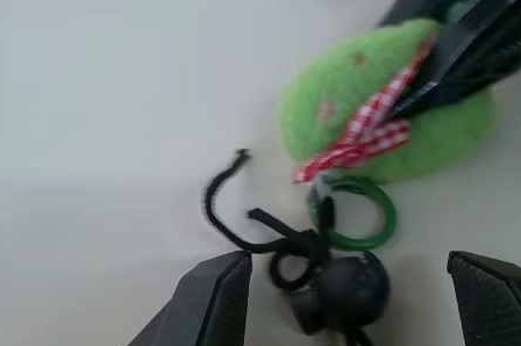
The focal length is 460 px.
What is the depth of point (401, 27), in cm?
11.5
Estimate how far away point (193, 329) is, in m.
0.069
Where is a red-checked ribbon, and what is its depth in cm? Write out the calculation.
Position in the image: (368, 138)
Edges: (362, 107), (401, 146)
Size in the image = √((401 - 362)² + (146 - 107)²) = 55 px
Actual size ≈ 1.4 cm
Distance from the camera = focal length × actual size / size in the image = 460 × 1.4 / 55 = 11.7 cm
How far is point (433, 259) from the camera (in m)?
0.115
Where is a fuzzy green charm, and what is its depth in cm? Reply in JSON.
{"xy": [328, 92], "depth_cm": 11.5}
